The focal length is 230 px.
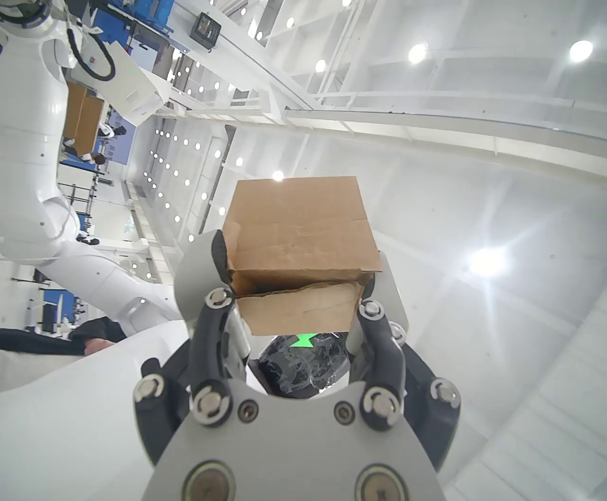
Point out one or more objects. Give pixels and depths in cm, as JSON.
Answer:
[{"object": "carton", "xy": [298, 237], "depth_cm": 11.6}]

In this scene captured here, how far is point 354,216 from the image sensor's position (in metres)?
0.12

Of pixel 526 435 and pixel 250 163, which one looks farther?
pixel 250 163

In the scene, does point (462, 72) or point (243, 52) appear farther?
point (243, 52)

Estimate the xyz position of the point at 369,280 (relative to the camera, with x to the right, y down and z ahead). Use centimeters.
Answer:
(3.5, 1.2, 10.8)

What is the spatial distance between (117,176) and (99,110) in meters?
8.68

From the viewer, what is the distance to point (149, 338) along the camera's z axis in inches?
12.94

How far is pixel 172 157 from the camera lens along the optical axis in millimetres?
8621

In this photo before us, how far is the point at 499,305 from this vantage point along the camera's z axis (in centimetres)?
378.0

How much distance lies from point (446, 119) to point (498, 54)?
1.48 m

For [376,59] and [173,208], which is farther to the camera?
[173,208]

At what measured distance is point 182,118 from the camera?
8.15 metres

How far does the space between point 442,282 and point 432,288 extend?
22.8 cm

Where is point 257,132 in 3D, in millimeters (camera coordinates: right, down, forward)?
(-1405, -4380, 8095)

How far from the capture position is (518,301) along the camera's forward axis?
3.59 metres

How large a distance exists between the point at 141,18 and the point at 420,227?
7.83m

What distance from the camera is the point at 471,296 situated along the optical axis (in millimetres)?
4138

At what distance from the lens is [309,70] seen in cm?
631.1
